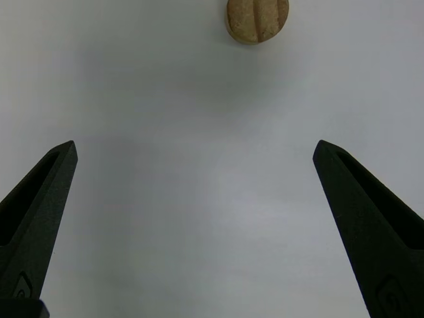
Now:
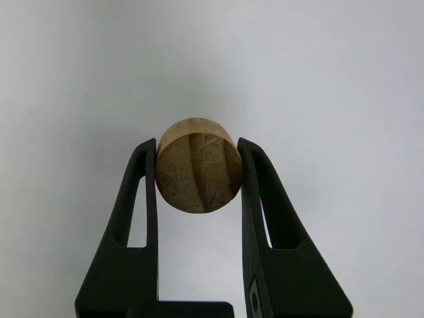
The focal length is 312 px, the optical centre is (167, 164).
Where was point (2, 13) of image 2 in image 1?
out of view
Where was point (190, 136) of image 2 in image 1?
moved
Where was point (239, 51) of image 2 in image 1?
out of view
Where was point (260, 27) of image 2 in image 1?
out of view
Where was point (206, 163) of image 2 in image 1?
moved
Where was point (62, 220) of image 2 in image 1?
[84, 42]
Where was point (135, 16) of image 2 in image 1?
out of view
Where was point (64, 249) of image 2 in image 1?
[87, 77]
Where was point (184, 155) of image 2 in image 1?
moved
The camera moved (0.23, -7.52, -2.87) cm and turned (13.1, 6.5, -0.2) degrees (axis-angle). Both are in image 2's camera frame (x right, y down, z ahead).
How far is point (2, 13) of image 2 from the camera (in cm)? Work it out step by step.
In image 1: out of view, so can't triangulate
Depth by eye ≈ 22.5 cm
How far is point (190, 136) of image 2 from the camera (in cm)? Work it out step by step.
In image 1: it moved, so can't triangulate
Depth by eye ≈ 11.1 cm
